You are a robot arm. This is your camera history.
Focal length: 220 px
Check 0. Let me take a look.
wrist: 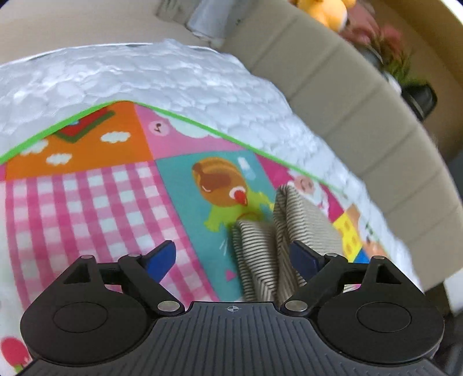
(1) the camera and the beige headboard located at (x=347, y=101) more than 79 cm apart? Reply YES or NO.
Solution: NO
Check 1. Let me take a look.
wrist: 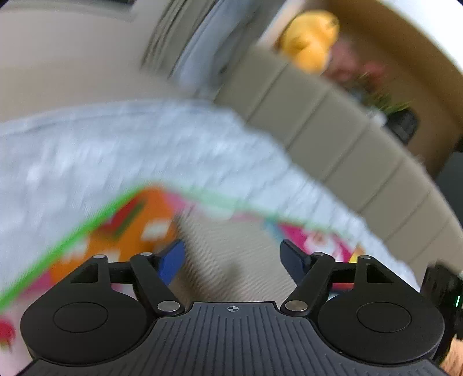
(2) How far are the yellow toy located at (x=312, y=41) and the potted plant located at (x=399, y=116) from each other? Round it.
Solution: about 61 cm
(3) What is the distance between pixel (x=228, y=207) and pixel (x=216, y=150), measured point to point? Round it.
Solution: about 20 cm
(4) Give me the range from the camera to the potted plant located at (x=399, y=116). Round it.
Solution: about 84 cm
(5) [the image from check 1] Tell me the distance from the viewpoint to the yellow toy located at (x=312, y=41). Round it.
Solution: about 71 cm
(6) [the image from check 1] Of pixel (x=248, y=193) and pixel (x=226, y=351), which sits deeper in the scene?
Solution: pixel (x=248, y=193)
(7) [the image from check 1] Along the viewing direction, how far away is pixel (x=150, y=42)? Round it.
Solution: about 112 cm
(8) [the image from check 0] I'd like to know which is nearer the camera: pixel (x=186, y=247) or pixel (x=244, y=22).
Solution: pixel (x=186, y=247)
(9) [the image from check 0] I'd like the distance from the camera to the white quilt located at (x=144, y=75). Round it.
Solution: about 36 cm
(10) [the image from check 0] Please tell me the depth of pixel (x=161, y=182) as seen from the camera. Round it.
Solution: about 25 cm
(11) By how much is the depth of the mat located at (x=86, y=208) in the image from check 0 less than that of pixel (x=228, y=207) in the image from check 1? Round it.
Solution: 19 cm
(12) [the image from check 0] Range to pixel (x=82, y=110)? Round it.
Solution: about 24 cm
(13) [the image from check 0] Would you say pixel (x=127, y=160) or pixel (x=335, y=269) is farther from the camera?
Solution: pixel (x=127, y=160)
